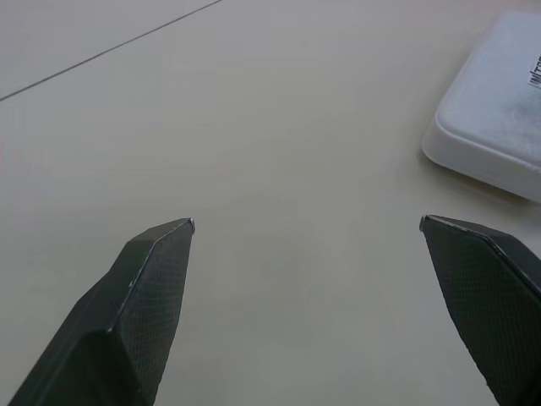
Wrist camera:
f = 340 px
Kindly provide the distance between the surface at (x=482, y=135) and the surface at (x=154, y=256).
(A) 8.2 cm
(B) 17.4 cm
B
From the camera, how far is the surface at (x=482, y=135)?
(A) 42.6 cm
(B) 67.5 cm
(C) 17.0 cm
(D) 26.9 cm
C
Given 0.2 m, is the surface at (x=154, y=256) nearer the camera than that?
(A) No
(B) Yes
B
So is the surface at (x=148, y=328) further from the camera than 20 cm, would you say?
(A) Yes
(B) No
B
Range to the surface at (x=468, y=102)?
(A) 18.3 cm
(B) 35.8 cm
A
